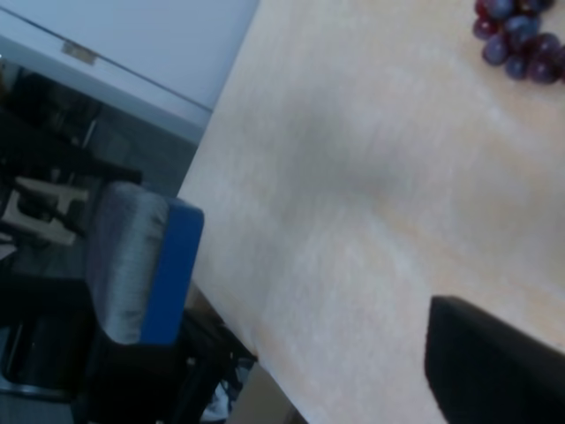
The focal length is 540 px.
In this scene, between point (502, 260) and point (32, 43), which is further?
point (32, 43)

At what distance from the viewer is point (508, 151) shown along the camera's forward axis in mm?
391

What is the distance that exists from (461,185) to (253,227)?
274mm

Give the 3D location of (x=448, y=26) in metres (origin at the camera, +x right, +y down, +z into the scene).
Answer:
(0.139, -0.171, 0.473)

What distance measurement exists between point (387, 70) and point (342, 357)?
271 millimetres

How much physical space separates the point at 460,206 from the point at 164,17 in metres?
0.596

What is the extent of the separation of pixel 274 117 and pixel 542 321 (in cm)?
41.3

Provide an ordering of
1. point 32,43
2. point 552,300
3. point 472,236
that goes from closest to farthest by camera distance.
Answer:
point 552,300, point 472,236, point 32,43

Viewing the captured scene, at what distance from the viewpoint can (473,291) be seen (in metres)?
0.380

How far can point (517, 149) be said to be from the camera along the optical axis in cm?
38.6

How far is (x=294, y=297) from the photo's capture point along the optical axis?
0.530 m

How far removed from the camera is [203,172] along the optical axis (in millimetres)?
777

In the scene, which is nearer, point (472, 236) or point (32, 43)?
point (472, 236)

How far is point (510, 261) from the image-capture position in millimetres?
365

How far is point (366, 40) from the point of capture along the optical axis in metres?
0.559

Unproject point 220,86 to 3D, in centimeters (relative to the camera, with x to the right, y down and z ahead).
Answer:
(-10.9, -22.1, 87.4)

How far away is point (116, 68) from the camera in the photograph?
828 mm

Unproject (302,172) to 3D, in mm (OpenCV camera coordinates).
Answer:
(16, -55, 580)

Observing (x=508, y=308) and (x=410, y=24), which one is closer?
(x=508, y=308)

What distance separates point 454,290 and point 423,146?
13.0 cm

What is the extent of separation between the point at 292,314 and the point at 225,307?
4.88 inches

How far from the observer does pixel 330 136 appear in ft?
1.832

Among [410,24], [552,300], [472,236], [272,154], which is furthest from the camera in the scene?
[272,154]
